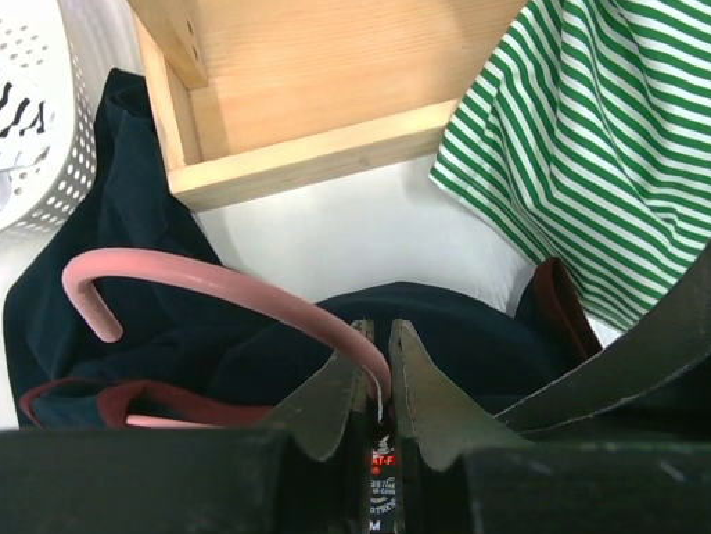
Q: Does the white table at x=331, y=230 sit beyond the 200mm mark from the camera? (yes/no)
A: Yes
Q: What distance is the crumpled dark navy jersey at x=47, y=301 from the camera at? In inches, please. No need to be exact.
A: About 14in
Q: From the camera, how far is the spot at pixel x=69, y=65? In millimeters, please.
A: About 331mm
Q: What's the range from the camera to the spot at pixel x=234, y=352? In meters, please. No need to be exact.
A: About 0.33m
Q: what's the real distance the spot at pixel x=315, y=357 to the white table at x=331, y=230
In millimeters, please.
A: About 112mm
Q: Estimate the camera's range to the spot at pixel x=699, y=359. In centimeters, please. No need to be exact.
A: About 8cm
